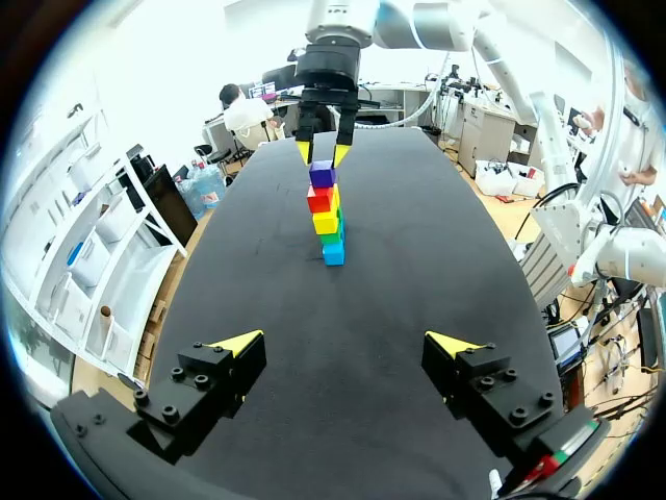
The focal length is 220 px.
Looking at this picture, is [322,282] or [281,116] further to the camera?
[281,116]

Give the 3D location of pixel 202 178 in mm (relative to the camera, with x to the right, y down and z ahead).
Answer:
(-1364, -741, 1717)

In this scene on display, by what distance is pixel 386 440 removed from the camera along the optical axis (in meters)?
0.19

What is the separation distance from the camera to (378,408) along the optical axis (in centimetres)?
21.8

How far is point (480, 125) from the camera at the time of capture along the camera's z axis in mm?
1446

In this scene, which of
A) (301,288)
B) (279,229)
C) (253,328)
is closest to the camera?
(253,328)

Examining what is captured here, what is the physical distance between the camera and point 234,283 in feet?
1.19

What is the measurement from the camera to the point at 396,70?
199.9cm

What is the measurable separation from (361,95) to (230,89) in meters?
1.64

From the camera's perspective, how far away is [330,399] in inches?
9.13

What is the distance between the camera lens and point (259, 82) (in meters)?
2.09

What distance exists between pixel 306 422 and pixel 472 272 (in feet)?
1.12

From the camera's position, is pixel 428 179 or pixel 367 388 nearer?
pixel 367 388

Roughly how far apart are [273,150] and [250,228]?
46.0cm

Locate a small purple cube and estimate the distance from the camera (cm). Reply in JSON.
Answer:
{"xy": [322, 174], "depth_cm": 28.9}

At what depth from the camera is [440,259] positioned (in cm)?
35.2

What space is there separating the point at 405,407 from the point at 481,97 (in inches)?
100.95

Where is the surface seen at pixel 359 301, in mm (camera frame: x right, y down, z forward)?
(24, 69, 320)
